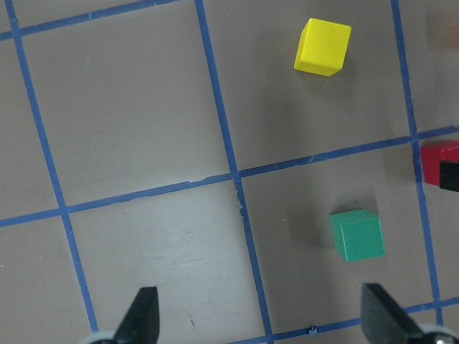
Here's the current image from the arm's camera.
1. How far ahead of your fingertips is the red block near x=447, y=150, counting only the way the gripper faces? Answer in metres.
about 0.239 m
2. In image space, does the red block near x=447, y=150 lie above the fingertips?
yes
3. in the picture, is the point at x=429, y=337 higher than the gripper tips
no
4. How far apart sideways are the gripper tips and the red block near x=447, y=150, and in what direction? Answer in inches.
9.6 in right
